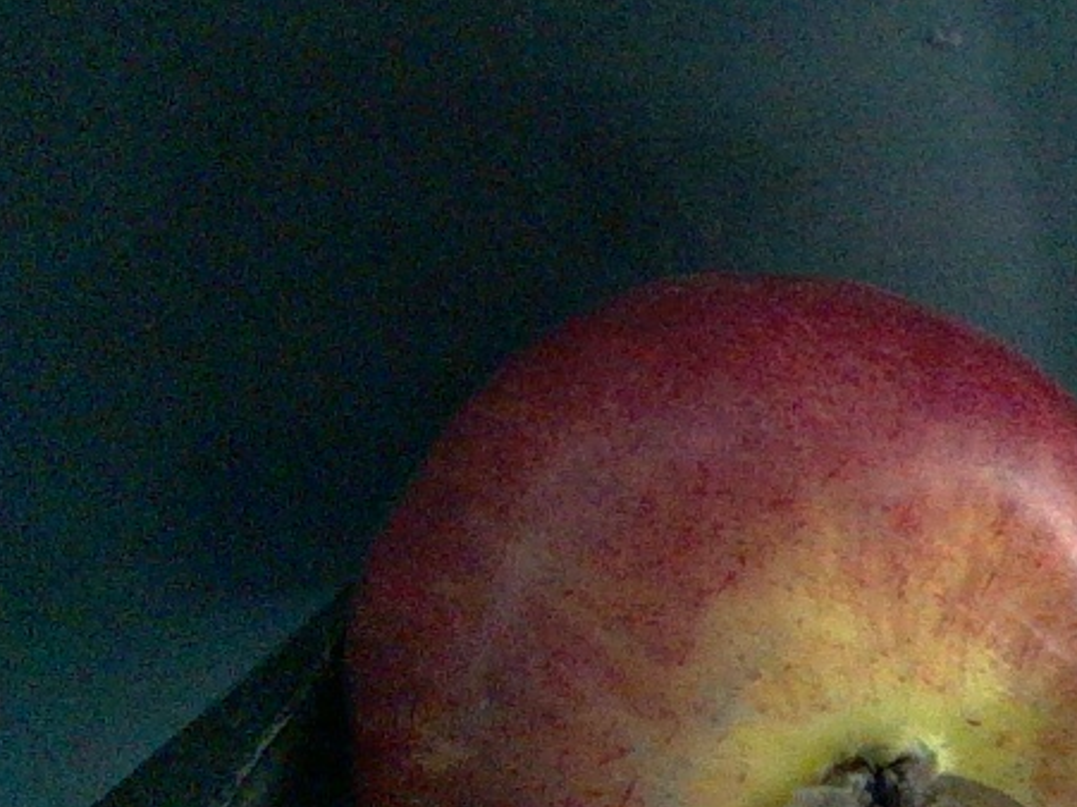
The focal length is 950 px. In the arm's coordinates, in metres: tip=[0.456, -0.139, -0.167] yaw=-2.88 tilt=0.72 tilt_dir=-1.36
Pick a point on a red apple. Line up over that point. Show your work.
Red apple: pixel (786, 633)
Where the gripper would land: (753, 616)
Gap right in the image ~ -0.003 m
Gap up in the image ~ 0.000 m
Image right, in the arm's axes = (cos(yaw), sin(yaw)) = (cos(-2.88), sin(-2.88)) = (-0.966, -0.259)
Image up, in the arm's axes = (-sin(yaw), cos(yaw)) = (0.259, -0.966)
Move = gap right * image right + gap up * image up = -0.003 * (-0.966, -0.259) + 0.000 * (0.259, -0.966) = (0.003, 0.001) m
New position = tip + move = (0.456, -0.139) + (0.003, 0.001) = (0.459, -0.138) m
Distance to move = sqrt(0.003**2 + 0.001**2) = 0.003 m
Lined up before the move (within 0.02 m)? 0.003 < 0.02, so yes
